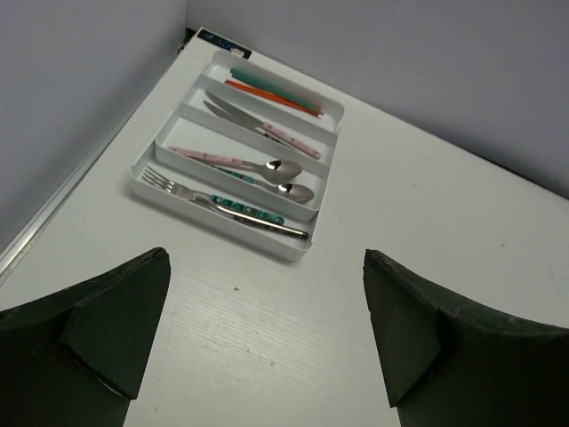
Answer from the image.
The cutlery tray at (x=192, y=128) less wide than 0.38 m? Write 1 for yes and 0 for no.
1
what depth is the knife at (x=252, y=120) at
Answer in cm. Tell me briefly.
In this image, the depth of the knife at (x=252, y=120) is roughly 61.5 cm.
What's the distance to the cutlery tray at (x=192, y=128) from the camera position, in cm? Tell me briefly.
Measured from the camera, the cutlery tray at (x=192, y=128) is 57.0 cm away.
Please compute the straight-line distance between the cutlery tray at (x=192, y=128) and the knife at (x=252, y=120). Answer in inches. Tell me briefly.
The straight-line distance between the cutlery tray at (x=192, y=128) and the knife at (x=252, y=120) is 4.2 in.
